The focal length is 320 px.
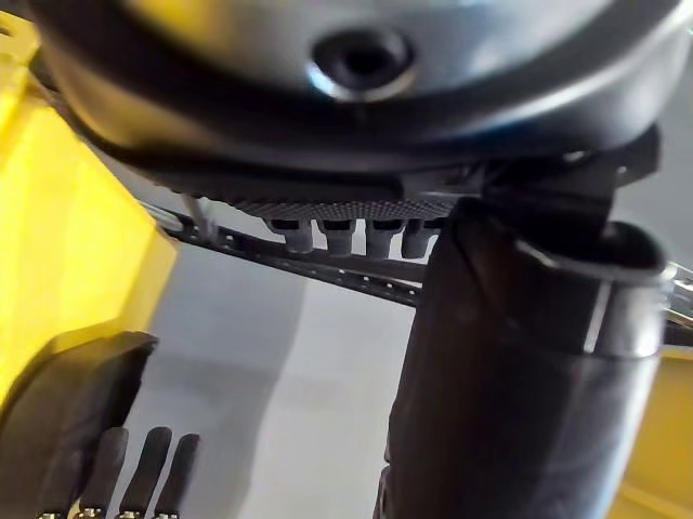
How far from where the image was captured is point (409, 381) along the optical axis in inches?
2.83

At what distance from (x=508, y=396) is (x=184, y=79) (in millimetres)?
69

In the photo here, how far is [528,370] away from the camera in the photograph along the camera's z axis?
52 millimetres

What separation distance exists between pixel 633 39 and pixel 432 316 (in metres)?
0.05

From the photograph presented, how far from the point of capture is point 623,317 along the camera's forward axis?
4.6 centimetres

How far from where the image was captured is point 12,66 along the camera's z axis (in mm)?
136

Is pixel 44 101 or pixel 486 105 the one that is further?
pixel 44 101

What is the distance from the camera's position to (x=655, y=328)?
0.04 metres

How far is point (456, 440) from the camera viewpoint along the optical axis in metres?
0.06

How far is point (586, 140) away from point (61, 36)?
0.08m

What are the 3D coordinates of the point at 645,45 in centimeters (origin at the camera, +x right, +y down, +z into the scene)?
(3.7, -3.0, 4.1)

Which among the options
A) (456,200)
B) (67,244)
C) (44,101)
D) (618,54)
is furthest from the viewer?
(67,244)

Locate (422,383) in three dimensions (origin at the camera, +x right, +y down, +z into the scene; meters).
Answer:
(0.013, 0.022, 0.067)

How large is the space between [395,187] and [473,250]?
0.02m

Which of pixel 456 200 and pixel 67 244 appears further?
pixel 67 244

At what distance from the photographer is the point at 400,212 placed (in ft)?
0.24

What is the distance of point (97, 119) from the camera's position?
0.05 m

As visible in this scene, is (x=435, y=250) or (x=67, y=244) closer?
(x=435, y=250)

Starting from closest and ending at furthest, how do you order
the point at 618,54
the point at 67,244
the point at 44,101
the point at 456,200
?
the point at 618,54 < the point at 456,200 < the point at 44,101 < the point at 67,244

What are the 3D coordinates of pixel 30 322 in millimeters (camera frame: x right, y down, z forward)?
(-213, 29, 206)

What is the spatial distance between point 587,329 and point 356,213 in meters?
0.05

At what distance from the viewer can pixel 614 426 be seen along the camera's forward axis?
49 millimetres

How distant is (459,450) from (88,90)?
8.4cm
